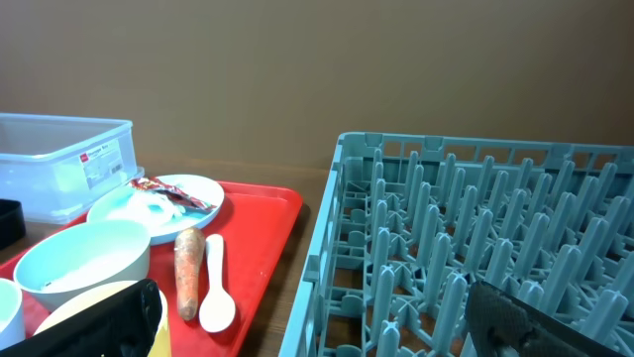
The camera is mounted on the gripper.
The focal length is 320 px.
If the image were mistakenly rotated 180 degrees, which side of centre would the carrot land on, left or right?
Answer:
right
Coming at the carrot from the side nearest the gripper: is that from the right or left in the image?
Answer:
right
